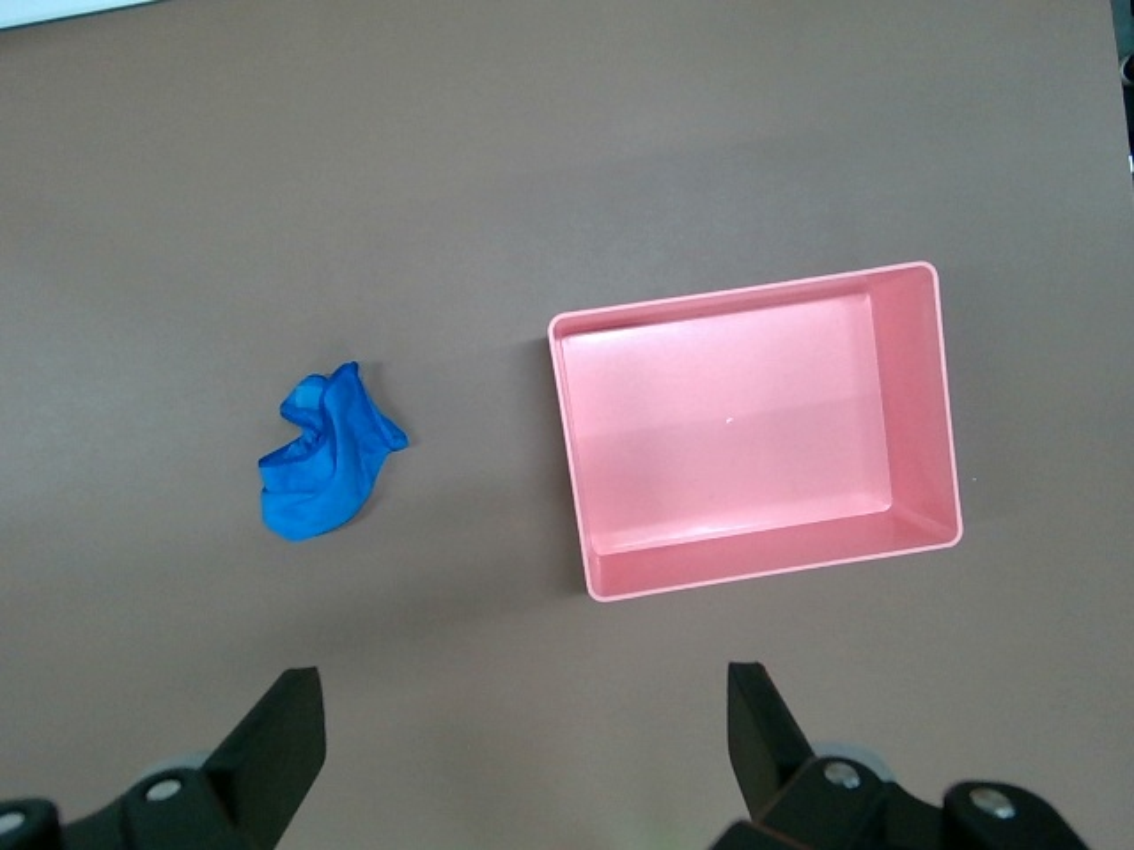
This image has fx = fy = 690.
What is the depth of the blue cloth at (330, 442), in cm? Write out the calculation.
Physical size ≈ 15.4 cm
Opposite edges: (268, 527), (366, 394)
Apparent size = √((366 − 268)² + (527 − 394)²) = 165 px
Distance = focal length × physical size / apparent size = 690 × 15.4 / 165 = 64.4 cm
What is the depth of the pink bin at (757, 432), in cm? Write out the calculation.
Physical size ≈ 33.2 cm
Opposite edges: (569, 459), (949, 404)
Apparent size = √((949 − 569)² + (459 − 404)²) = 384 px
Distance = focal length × physical size / apparent size = 690 × 33.2 / 384 = 59.7 cm
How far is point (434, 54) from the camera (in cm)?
61.7
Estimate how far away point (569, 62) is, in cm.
62.1
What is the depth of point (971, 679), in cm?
68.5
